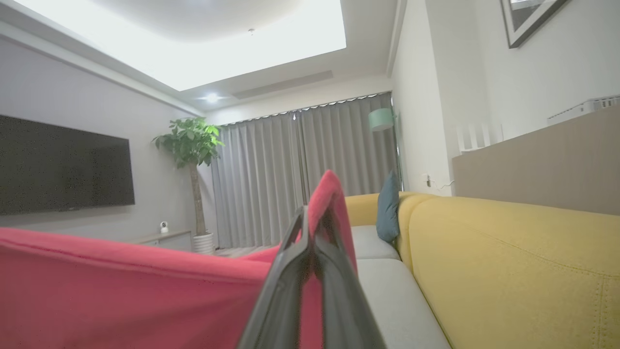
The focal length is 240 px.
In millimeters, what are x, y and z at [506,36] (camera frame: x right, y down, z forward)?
(961, -769, 1115)

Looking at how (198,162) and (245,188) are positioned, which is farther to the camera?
(245,188)

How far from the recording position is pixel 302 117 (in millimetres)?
3699

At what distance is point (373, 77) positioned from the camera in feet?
11.212

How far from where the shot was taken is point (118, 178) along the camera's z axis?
2.354m

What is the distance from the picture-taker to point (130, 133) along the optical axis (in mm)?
2644

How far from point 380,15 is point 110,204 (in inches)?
125.84

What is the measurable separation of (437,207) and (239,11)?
2501 millimetres

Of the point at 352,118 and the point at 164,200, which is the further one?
the point at 352,118

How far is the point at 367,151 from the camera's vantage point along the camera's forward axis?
3.487 meters

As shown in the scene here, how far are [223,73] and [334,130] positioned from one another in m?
1.684

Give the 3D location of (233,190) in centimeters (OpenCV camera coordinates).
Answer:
(-128.0, -4.9, 395.4)

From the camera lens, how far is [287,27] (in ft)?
8.146

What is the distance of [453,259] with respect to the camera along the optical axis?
636 mm

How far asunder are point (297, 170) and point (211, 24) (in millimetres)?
2056

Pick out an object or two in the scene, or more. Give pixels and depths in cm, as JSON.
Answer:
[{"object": "blue cushion", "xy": [389, 208], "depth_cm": 157.3}]

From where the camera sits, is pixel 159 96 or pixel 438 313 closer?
pixel 438 313

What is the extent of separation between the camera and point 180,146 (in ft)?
9.931
